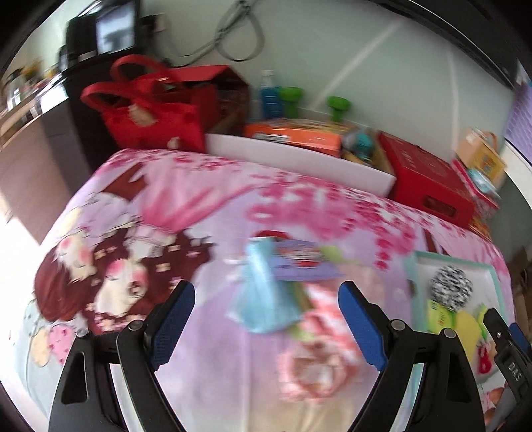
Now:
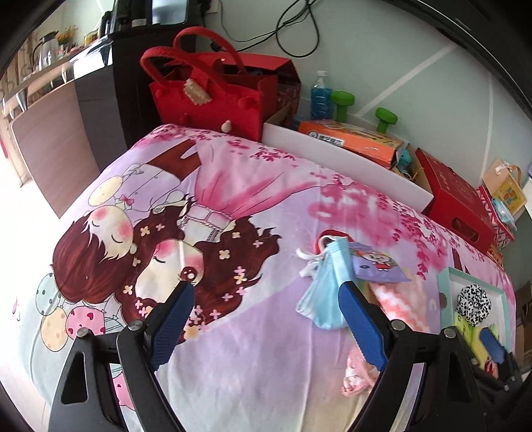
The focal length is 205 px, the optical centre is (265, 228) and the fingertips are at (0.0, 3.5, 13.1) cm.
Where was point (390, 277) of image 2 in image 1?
[318, 274]
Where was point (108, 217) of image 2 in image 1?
[72, 245]
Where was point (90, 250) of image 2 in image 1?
[60, 276]
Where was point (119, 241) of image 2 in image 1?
[81, 265]
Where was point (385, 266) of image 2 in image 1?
[312, 263]
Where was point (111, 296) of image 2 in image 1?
[79, 314]
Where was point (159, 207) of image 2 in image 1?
[111, 230]
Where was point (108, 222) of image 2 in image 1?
[72, 250]
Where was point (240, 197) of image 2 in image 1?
[180, 211]
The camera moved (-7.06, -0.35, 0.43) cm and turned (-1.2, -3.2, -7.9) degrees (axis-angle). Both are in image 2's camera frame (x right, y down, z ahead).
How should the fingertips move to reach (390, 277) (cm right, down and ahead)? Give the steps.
In image 1: (318, 274)
Lens distortion: too large to triangulate
Estimated depth ~ 16.4 cm
Right of the camera ~ 11.9 cm
Down from the camera ~ 4.6 cm
Offset = (right, down, depth) - fingertips = (11.9, 4.6, 16.4) - (0.0, 3.5, 13.1) = (11.9, 1.1, 3.3) cm
If I closed now, would that point be between the fingertips? no
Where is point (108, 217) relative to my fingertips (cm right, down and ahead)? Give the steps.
In image 1: (72, 245)
Lens distortion: too large to triangulate
Estimated depth ~ 21.6 cm
Right of the camera ~ -21.0 cm
Down from the camera ~ -1.5 cm
Offset = (right, down, depth) - fingertips = (-21.0, -1.5, 21.6) - (0.0, 3.5, 13.1) = (-21.0, -5.0, 8.5) cm
If I closed now, would that point be between the fingertips? no
